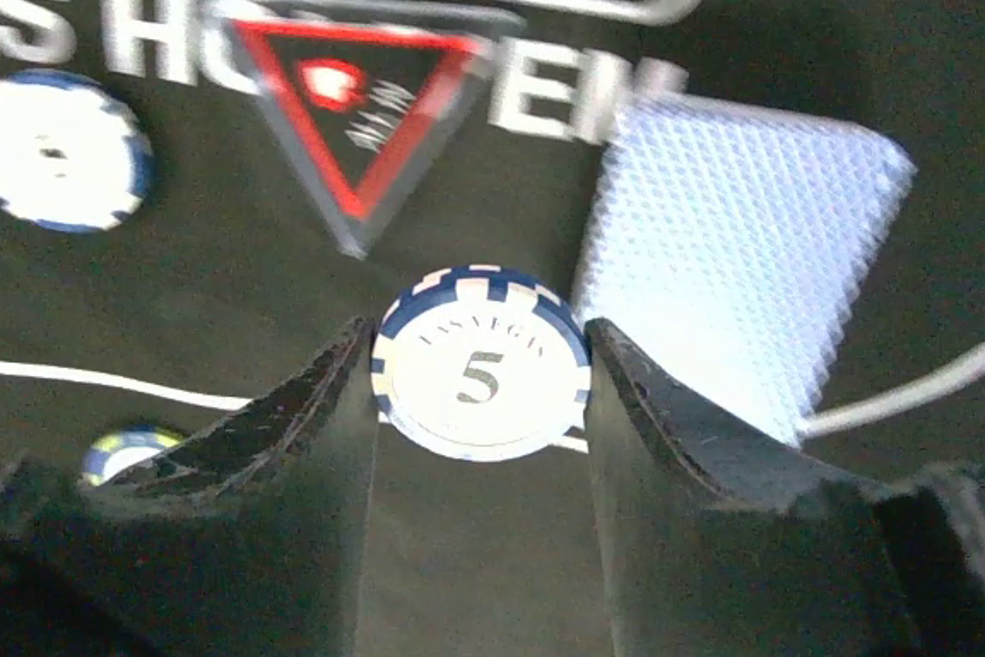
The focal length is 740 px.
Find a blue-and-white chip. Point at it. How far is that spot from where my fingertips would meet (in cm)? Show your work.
Where the fingertips would meet: pixel (481, 336), depth ≈ 14.9 cm
Blue-and-white chip: pixel (481, 353), depth ≈ 13.1 cm
Ahead = object depth - fingertip depth = 13.1 - 14.9 = -1.8 cm
Right of the fingertips ≈ 0.0 cm
Down from the fingertips ≈ 0.1 cm
Total distance = √(ahead² + right² + down²) = √((-1.8)² + 0.0² + 0.1²) = 1.8 cm
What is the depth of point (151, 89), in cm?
18.1
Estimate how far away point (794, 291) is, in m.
0.184
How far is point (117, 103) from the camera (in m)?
0.179
